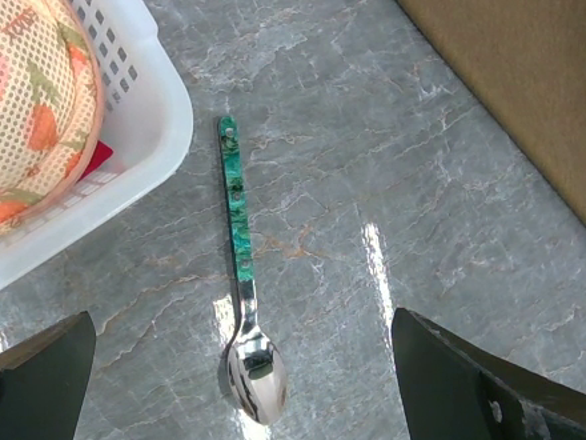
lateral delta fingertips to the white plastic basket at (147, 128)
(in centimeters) Left by 5.0 cm
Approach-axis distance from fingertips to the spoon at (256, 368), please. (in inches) Approximately 3.2 in
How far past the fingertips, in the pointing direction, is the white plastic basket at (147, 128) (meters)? Approximately 0.142 m
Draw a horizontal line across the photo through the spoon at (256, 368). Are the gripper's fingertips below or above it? Above
